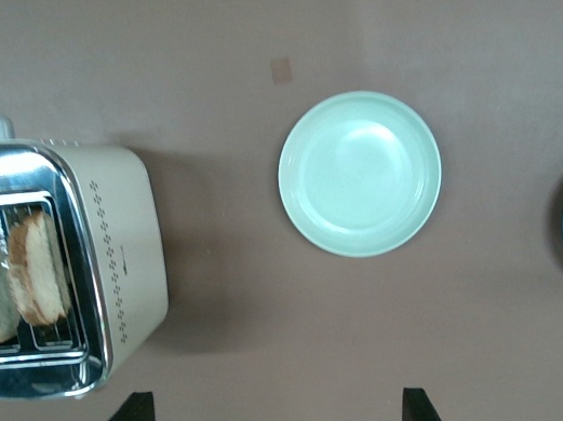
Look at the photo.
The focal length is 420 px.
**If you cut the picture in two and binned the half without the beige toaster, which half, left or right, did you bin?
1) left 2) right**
2

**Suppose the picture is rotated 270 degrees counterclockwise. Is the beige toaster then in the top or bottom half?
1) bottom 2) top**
2

